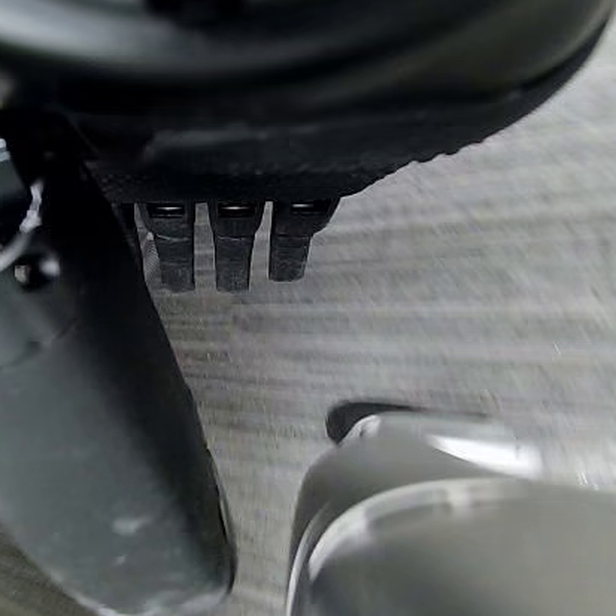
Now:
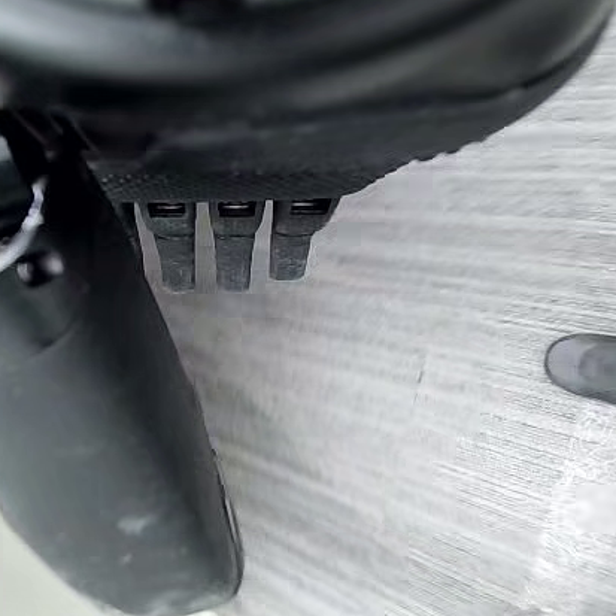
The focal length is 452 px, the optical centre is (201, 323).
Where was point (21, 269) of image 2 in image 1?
on the gripper
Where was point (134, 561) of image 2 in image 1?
on the gripper
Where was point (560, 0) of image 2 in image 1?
on the gripper
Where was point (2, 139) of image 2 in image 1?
on the gripper
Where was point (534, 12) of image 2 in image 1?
on the gripper
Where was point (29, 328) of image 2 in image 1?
on the gripper
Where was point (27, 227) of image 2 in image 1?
on the gripper
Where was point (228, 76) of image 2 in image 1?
on the gripper
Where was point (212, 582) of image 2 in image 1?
on the gripper
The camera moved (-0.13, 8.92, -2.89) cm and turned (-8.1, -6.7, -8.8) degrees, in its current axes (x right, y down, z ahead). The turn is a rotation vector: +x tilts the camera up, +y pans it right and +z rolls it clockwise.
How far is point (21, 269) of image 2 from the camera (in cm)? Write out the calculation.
Same point in image 1: it moves with the camera, so can't triangulate
Estimated depth ≈ 4.6 cm
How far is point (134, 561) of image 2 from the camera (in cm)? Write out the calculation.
Same point in image 1: it moves with the camera, so can't triangulate
Estimated depth ≈ 7.0 cm
